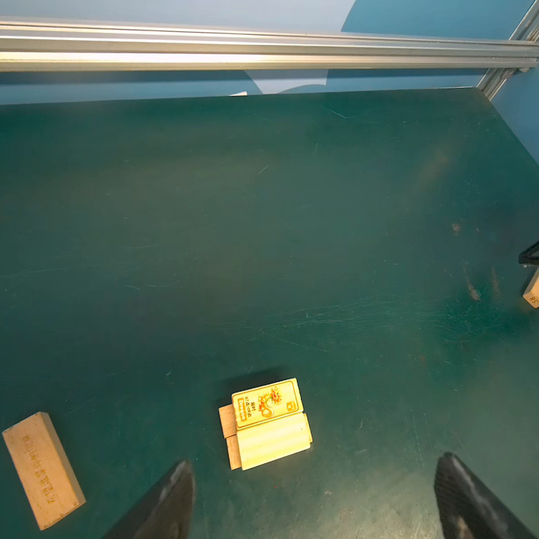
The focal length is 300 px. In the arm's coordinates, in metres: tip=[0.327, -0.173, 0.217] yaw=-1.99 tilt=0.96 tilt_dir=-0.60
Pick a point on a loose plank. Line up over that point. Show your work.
Loose plank: pixel (41, 468)
Spot straight below the gripper: (253, 470)
Gap right in the image ≈ -0.155 m
Gap up in the image ≈ 0.002 m
Image right, in the arm's axes = (cos(yaw), sin(yaw)) = (cos(-1.99), sin(-1.99)) = (-0.407, -0.913)
Image up, in the arm's axes = (-sin(yaw), cos(yaw)) = (0.913, -0.407)
Move = gap right * image right + gap up * image up = -0.155 * (-0.407, -0.913) + 0.002 * (0.913, -0.407) = (0.065, 0.141) m
Goal = tip + move = (0.327, -0.173) + (0.065, 0.141) = (0.392, -0.032) m
Distance to move = sqrt(0.065^2 + 0.141^2) = 0.155 m
Lined up before moving (within 0.02 m)? 0.155 >= 0.02, so no
